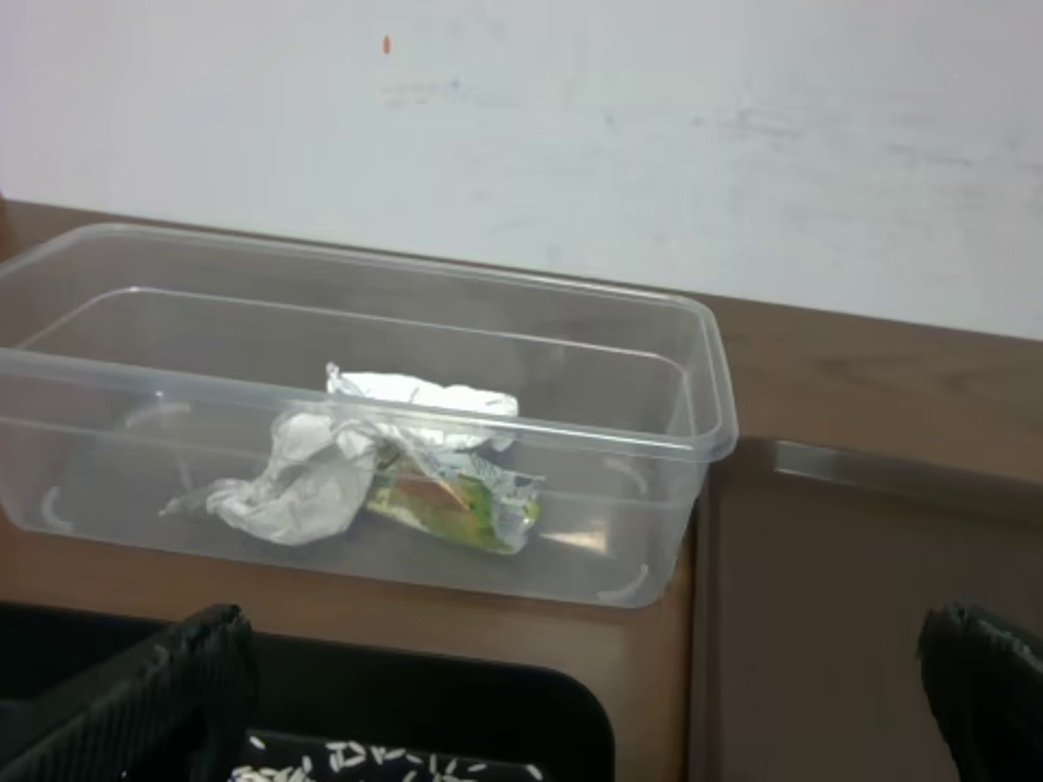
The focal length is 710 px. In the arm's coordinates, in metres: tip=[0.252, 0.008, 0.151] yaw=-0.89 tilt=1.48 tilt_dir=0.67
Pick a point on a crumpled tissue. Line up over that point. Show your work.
Crumpled tissue: at (303, 483)
Spot straight below the gripper: below the picture
Gap right in the picture: about -0.097 m
Gap up in the picture: about 0.151 m
Picture right, in the arm's axes = (cos(yaw), sin(yaw)) = (cos(-0.89), sin(-0.89)) = (0.629, -0.777)
Picture up, in the arm's axes = (-sin(yaw), cos(yaw)) = (0.777, 0.629)
Move = gap right * picture right + gap up * picture up = -0.097 * (0.629, -0.777) + 0.151 * (0.777, 0.629) = (0.056, 0.170) m
New position = tip + move = (0.252, 0.008) + (0.056, 0.170) = (0.308, 0.178) m
Length of the move = sqrt(0.056^2 + 0.170^2) = 0.179 m
Lined up before moving (within 0.02 m)? 0.179 >= 0.02, so no
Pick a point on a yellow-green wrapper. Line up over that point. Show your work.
Yellow-green wrapper: at (457, 500)
Spot straight below the gripper: below the picture
Gap right in the picture: about -0.038 m
Gap up in the picture: about 0.148 m
Picture right, in the arm's axes = (cos(yaw), sin(yaw)) = (cos(-0.89), sin(-0.89)) = (0.629, -0.777)
Picture up, in the arm's axes = (-sin(yaw), cos(yaw)) = (0.777, 0.629)
Move = gap right * picture right + gap up * picture up = -0.038 * (0.629, -0.777) + 0.148 * (0.777, 0.629) = (0.091, 0.123) m
New position = tip + move = (0.252, 0.008) + (0.091, 0.123) = (0.343, 0.131) m
Length of the move = sqrt(0.091^2 + 0.123^2) = 0.153 m
Lined up before moving (within 0.02 m)? 0.153 >= 0.02, so no
